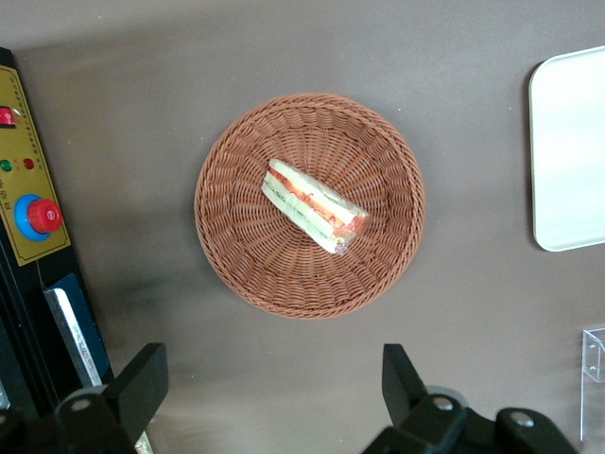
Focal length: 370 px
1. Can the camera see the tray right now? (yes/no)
Yes
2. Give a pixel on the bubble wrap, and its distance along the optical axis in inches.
No bubble wrap in view, so I can't say.
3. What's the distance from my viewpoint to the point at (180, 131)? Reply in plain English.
19.1 in or so.
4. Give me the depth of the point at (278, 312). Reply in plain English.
The depth is 19.9 in.
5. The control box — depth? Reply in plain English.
Depth: 17.2 in.
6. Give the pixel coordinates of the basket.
(307, 279)
